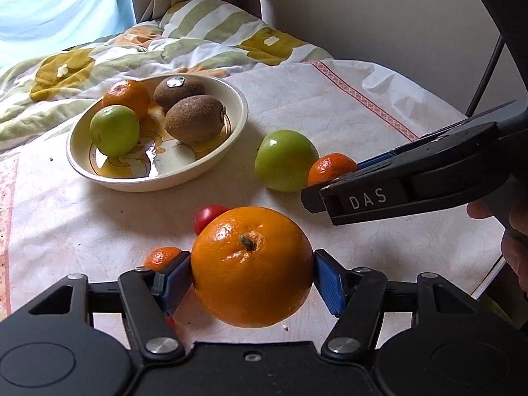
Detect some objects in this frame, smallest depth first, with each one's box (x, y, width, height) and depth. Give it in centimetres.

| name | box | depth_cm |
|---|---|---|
| red tomato | [194, 205, 35, 31] | 23.2 |
| green apple | [255, 130, 64, 62] | 25.2 |
| green apple | [90, 105, 50, 52] | 28.0 |
| brown kiwi | [164, 94, 61, 50] | 28.9 |
| white bowl | [66, 73, 182, 119] | 30.1 |
| brown kiwi | [153, 75, 52, 36] | 33.3 |

